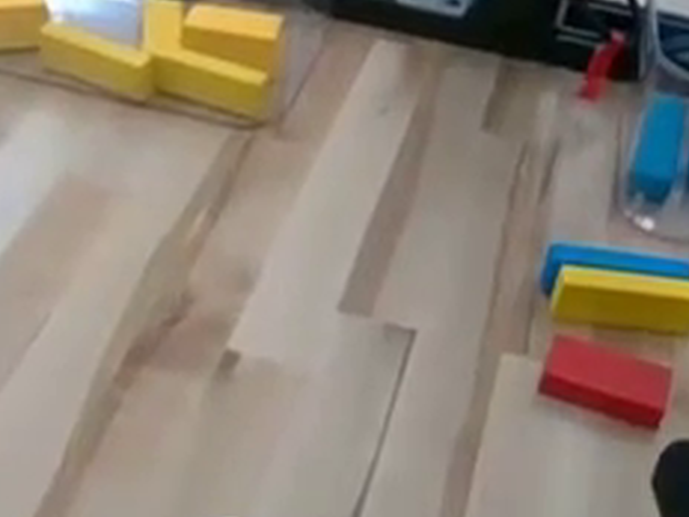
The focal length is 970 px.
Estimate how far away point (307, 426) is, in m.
0.447
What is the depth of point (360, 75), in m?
0.639
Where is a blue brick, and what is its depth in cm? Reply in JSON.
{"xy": [663, 126], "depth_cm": 59.3}
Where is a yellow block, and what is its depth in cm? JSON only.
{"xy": [604, 298], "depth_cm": 49.7}
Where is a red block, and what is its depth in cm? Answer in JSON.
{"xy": [598, 375], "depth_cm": 46.6}
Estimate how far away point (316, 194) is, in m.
0.555
